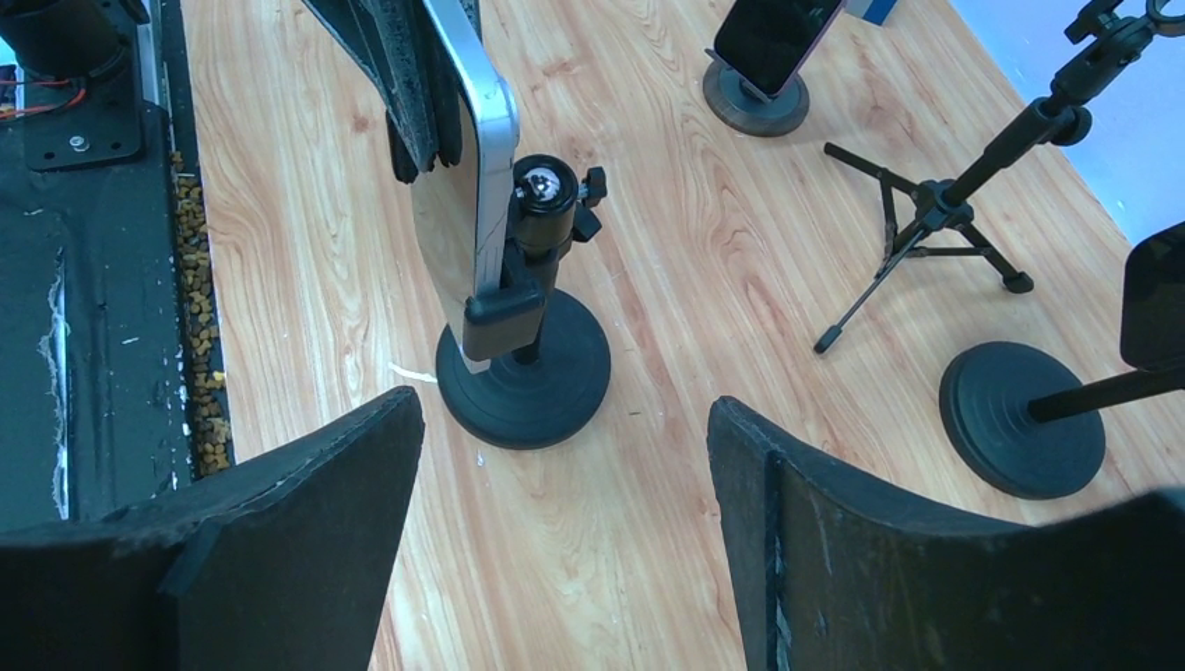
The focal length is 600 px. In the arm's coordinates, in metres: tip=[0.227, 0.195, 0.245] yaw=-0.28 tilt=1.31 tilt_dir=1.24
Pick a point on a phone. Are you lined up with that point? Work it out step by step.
Phone: pixel (772, 31)
Where the gripper would land if it went straight down: (517, 523)
Gap right in the image ≈ 0.166 m
Gap up in the image ≈ 0.334 m
Image right, in the arm's axes = (cos(yaw), sin(yaw)) = (cos(-0.28), sin(-0.28)) = (0.961, -0.276)
Image up, in the arm's axes = (-sin(yaw), cos(yaw)) = (0.276, 0.961)
Move = gap right × image right + gap up × image up = 0.166 × (0.961, -0.276) + 0.334 × (0.276, 0.961) = (0.252, 0.275) m
New position = tip + move = (0.227, 0.195) + (0.252, 0.275) = (0.479, 0.470) m
Length of the move = √(0.252² + 0.275²) = 0.373 m
Lined up (within 0.02 m)? 0.373 ≥ 0.02, so no
